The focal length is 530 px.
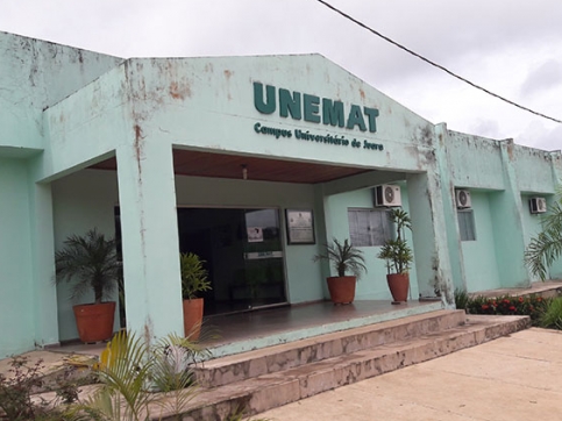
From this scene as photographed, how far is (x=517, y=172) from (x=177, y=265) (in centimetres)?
1236

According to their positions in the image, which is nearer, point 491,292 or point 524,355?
point 524,355

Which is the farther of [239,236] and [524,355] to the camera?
[239,236]

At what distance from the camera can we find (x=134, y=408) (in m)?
3.28

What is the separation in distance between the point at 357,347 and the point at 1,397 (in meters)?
4.24

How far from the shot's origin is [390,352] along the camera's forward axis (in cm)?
647

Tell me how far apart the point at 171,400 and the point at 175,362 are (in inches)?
23.4

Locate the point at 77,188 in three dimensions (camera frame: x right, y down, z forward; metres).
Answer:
(-2.95, -0.31, 7.70)

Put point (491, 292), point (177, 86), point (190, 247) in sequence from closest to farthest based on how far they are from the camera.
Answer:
point (177, 86) < point (190, 247) < point (491, 292)

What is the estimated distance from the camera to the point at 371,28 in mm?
7700

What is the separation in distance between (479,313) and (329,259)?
2.99 m

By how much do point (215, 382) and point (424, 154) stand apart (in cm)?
557

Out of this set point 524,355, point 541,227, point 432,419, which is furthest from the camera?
point 541,227

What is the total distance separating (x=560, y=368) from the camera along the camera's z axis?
256 inches

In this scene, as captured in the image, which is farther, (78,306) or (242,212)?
(242,212)

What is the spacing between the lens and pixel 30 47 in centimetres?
721

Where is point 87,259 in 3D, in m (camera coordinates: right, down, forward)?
(-2.52, 0.64, 6.93)

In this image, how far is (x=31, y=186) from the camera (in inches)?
282

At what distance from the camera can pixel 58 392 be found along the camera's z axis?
4043 millimetres

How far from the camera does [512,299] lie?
9.72 meters

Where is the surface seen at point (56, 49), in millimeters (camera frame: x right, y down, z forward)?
(-3169, -2274, 7475)

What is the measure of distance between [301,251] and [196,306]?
4784 millimetres

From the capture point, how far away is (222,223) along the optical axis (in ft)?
31.8
